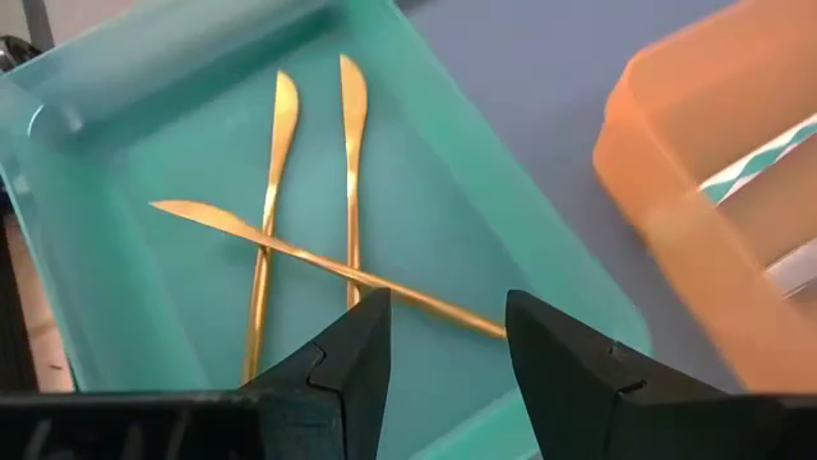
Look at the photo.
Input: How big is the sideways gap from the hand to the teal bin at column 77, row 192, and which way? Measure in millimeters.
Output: left by 189 mm
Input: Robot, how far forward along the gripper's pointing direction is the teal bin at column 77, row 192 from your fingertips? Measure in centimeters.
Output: 11.6 cm
